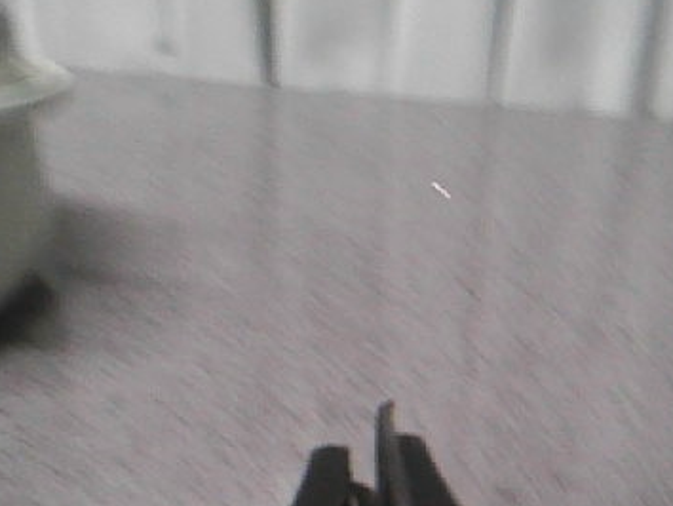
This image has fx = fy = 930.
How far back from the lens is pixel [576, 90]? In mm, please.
752 mm

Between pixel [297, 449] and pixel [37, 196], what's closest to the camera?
pixel [297, 449]

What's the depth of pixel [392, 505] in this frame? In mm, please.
95 mm

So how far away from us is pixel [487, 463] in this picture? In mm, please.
349 mm

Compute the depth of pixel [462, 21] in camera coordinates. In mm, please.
747 mm

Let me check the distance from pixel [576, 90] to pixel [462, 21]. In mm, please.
107 mm

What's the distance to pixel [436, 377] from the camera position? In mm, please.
400 mm

